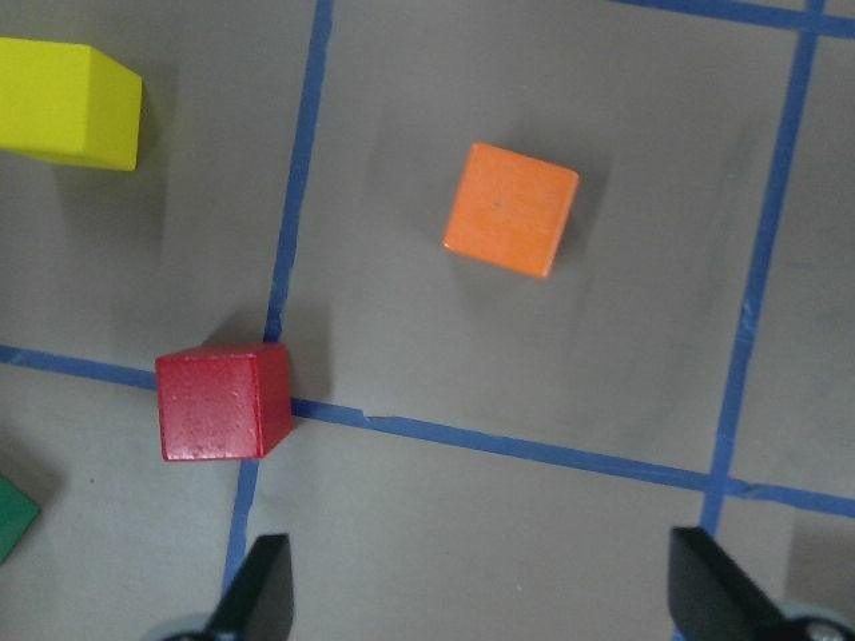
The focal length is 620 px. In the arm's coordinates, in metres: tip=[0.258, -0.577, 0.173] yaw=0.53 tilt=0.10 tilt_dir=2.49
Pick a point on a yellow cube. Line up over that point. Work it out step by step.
Yellow cube: at (70, 100)
Going straight down, the gripper lands at: (468, 427)
Offset right in the picture ≈ -0.175 m
Offset up in the picture ≈ 0.160 m
Picture right, in the arm's axes = (cos(yaw), sin(yaw)) = (cos(0.53), sin(0.53)) = (0.863, 0.506)
Picture up, in the arm's axes = (-sin(yaw), cos(yaw)) = (-0.506, 0.863)
Move = offset right × picture right + offset up × picture up = -0.175 × (0.863, 0.506) + 0.160 × (-0.506, 0.863) = (-0.232, 0.050) m
Target = tip + move = (0.258, -0.577) + (-0.232, 0.050) = (0.026, -0.527) m
Distance to move = √((-0.232)² + 0.050²) = 0.237 m
Lined up before the move (within 0.02 m)? 0.237 ≥ 0.02, so no
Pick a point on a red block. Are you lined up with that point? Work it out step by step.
Red block: at (223, 394)
Going straight down, the gripper lands at: (468, 427)
Offset right in the picture ≈ -0.112 m
Offset up in the picture ≈ 0.026 m
Picture right, in the arm's axes = (cos(yaw), sin(yaw)) = (cos(0.53), sin(0.53)) = (0.863, 0.506)
Picture up, in the arm's axes = (-sin(yaw), cos(yaw)) = (-0.506, 0.863)
Move = offset right × picture right + offset up × picture up = -0.112 × (0.863, 0.506) + 0.026 × (-0.506, 0.863) = (-0.110, -0.034) m
Target = tip + move = (0.258, -0.577) + (-0.110, -0.034) = (0.148, -0.611) m
Distance to move = √((-0.110)² + (-0.034)²) = 0.115 m
Lined up (within 0.02 m)? 0.115 ≥ 0.02, so no
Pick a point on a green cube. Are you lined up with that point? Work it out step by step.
Green cube: at (19, 510)
Going straight down, the gripper lands at: (468, 427)
Offset right in the picture ≈ -0.245 m
Offset up in the picture ≈ -0.041 m
Picture right, in the arm's axes = (cos(yaw), sin(yaw)) = (cos(0.53), sin(0.53)) = (0.863, 0.506)
Picture up, in the arm's axes = (-sin(yaw), cos(yaw)) = (-0.506, 0.863)
Move = offset right × picture right + offset up × picture up = -0.245 × (0.863, 0.506) + (-0.041) × (-0.506, 0.863) = (-0.191, -0.159) m
Target = tip + move = (0.258, -0.577) + (-0.191, -0.159) = (0.067, -0.736) m
Distance to move = √((-0.191)² + (-0.159)²) = 0.249 m
Lined up (within 0.02 m)? 0.249 ≥ 0.02, so no
